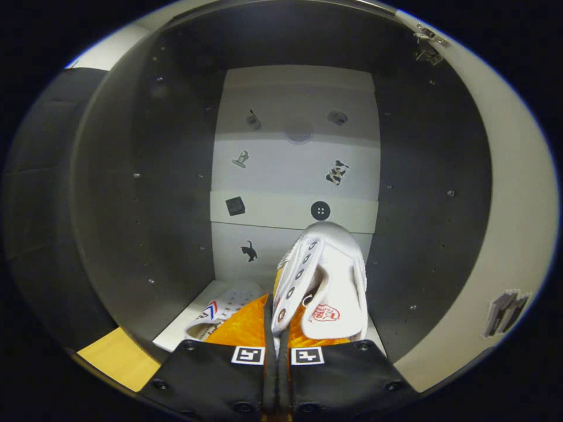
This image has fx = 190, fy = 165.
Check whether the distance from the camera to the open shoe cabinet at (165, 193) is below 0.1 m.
No
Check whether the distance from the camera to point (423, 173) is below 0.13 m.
No
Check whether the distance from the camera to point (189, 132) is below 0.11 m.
No
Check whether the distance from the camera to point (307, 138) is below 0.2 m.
No
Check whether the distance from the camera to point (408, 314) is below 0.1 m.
No
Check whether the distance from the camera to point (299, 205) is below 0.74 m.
Yes
